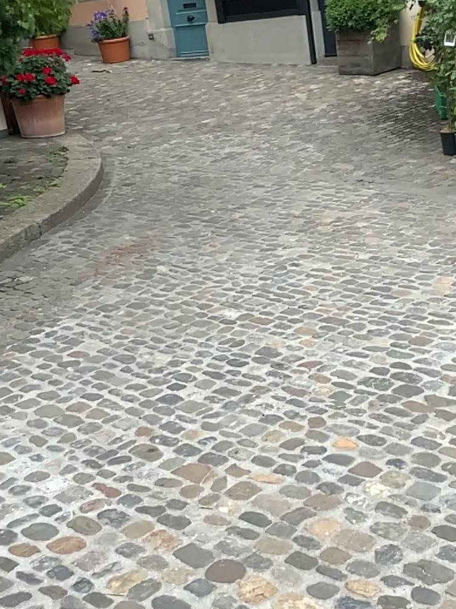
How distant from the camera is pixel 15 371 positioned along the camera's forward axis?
14.5ft

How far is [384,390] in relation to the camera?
375 centimetres

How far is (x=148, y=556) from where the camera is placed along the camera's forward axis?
286 cm

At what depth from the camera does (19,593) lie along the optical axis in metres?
2.75

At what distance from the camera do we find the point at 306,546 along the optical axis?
9.21ft

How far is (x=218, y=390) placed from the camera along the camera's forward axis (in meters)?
3.95

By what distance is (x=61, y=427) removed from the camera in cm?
379

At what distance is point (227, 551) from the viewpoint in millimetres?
2834

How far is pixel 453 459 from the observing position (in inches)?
125
